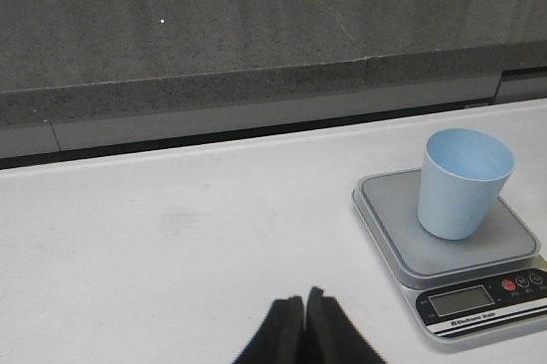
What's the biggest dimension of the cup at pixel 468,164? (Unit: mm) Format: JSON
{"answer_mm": 100}
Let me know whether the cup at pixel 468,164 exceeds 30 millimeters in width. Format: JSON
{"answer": true}
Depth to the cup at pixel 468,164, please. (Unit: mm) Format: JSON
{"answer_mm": 459}
